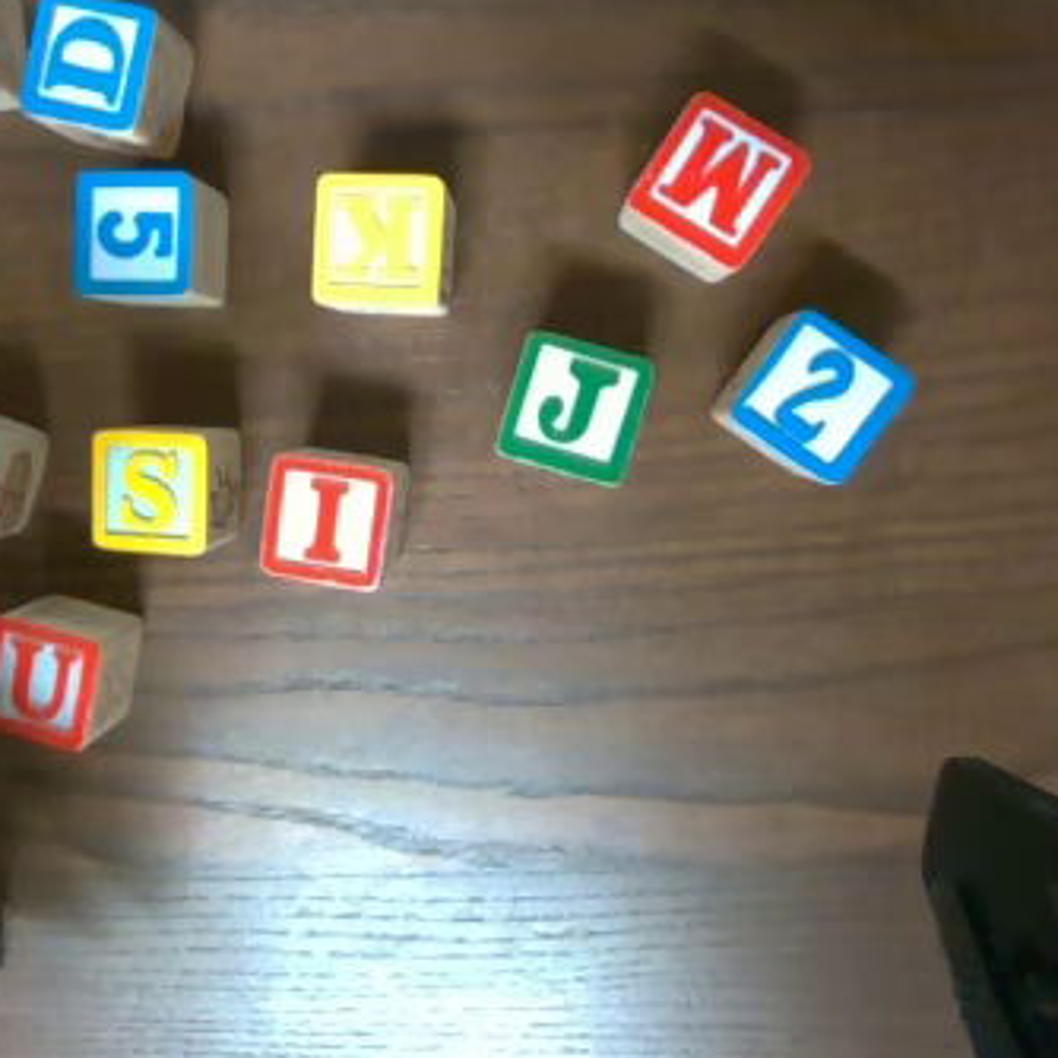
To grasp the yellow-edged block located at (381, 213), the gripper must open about 3 cm.
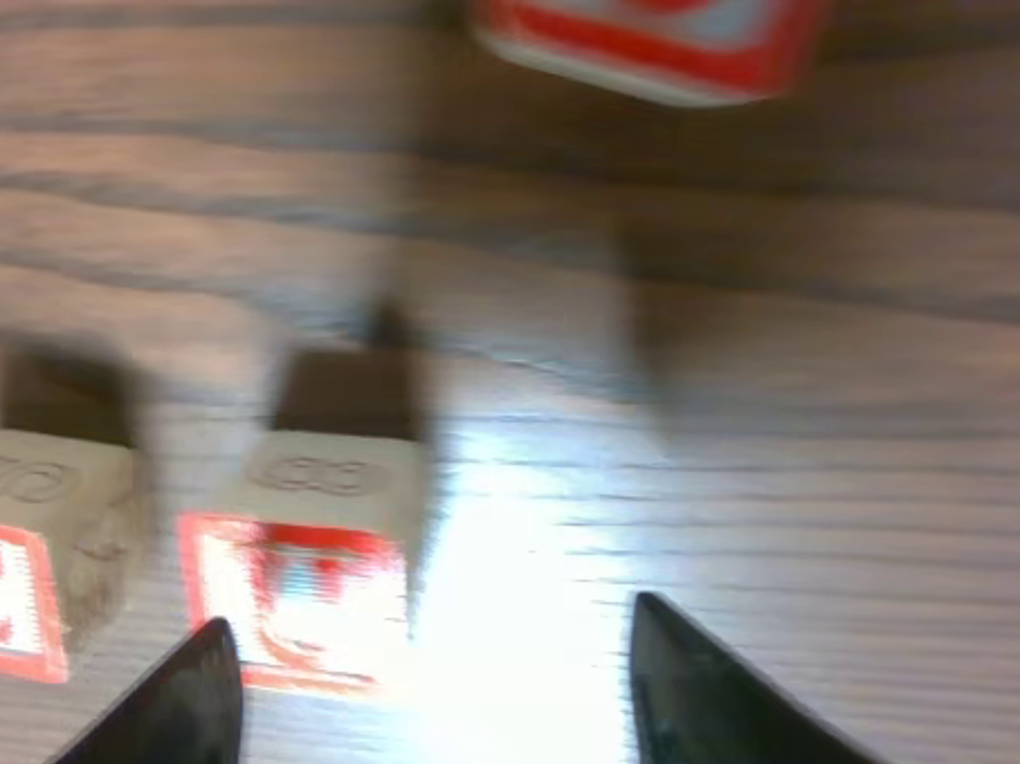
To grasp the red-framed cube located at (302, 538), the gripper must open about 3 cm.
